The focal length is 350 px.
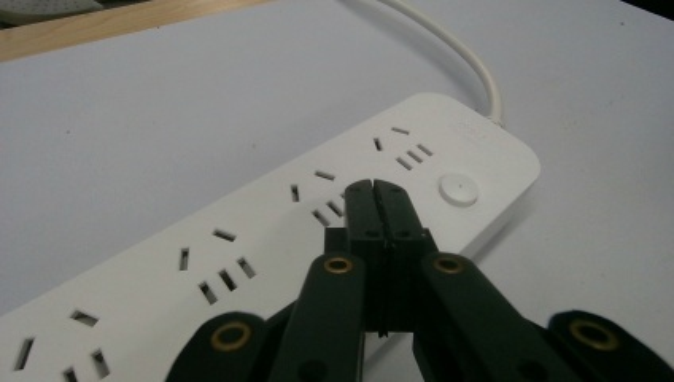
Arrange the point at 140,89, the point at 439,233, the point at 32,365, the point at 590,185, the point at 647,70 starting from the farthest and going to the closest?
the point at 647,70, the point at 140,89, the point at 590,185, the point at 439,233, the point at 32,365

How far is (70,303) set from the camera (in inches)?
3.70

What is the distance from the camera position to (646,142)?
0.201 m

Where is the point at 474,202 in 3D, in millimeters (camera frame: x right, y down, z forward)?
(50, 4, 126)

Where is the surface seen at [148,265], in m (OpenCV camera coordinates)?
(-0.056, 0.022, 0.102)

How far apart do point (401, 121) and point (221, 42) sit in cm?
15.7

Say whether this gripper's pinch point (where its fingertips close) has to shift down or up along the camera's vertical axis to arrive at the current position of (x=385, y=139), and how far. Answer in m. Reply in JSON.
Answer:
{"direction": "up", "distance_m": 0.029}

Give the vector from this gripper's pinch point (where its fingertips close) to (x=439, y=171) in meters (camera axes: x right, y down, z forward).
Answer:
(0.030, -0.015, 0.020)

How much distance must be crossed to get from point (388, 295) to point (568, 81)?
0.777 ft

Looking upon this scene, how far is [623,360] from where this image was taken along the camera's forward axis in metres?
0.052

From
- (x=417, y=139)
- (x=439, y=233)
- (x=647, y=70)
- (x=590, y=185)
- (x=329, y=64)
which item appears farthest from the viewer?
(x=647, y=70)

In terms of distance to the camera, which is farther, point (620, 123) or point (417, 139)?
point (620, 123)

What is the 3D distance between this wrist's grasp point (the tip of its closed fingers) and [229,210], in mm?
46

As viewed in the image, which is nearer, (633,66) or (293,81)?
(293,81)

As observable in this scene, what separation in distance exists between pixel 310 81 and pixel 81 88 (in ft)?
0.436

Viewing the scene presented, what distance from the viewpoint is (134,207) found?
15.1 centimetres

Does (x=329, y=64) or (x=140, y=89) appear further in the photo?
(x=329, y=64)

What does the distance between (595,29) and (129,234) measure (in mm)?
370

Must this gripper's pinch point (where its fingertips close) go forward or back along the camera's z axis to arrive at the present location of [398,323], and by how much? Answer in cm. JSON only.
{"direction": "back", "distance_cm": 3.3}

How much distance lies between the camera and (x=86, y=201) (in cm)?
15.1

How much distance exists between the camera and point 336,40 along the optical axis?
24.8cm

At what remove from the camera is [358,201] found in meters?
0.092

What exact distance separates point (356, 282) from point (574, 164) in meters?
0.174

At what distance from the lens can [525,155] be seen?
14.3 centimetres

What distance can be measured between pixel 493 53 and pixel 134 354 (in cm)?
27.4

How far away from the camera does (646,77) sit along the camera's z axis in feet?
0.808

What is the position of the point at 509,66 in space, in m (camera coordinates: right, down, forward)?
(0.122, -0.089, 0.243)
